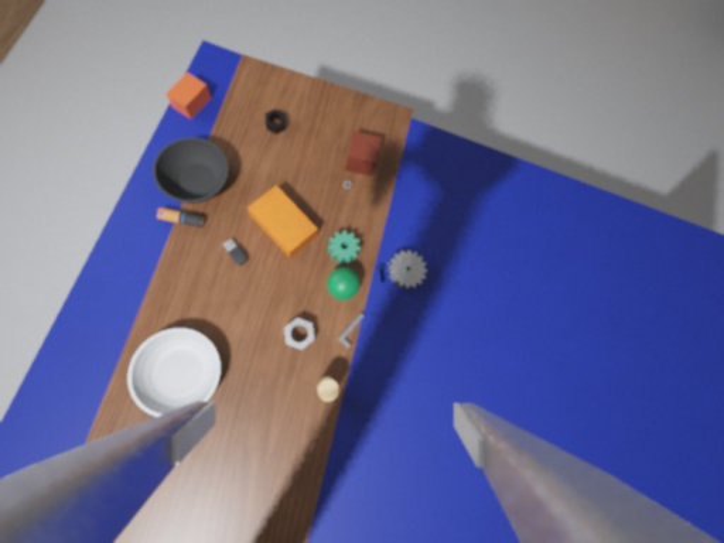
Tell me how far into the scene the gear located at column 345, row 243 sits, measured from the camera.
44.5 centimeters
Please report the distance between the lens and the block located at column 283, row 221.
42.7 centimeters
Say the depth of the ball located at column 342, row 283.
40.9 centimeters
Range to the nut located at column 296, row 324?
41.4 centimeters
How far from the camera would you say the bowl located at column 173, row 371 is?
39.6 centimeters
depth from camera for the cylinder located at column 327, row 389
38.2 centimeters
